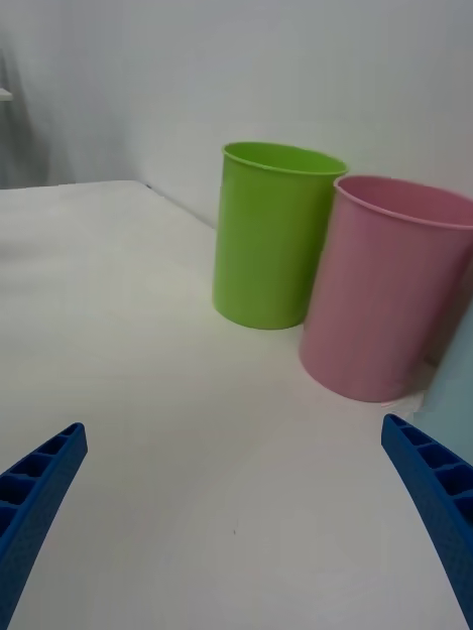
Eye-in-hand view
Q: How much extra distance from the camera does the point at column 235, row 380 have compared with the point at column 331, row 573 (centimeters)? Just the number.
A: 16.8
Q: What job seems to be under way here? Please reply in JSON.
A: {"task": "unclear, possibly sorting things into containers or handling the containers", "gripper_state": "open, holding nothing visible"}
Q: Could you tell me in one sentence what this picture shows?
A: Green, pink and pale blue bins stand in a row on a white surface beside a pale wall, with the two blue fingers of a gripper at the bottom corners.
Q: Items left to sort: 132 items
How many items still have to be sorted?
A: 132 items
Q: From the camera's point of view, which is nearer: the pink bin at column 387, row 284 or the point at column 89, row 259?
A: pink bin at column 387, row 284
Q: Which has the larger distance to the camera, the point at column 367, row 328 or the point at column 306, row 505?
A: point at column 367, row 328
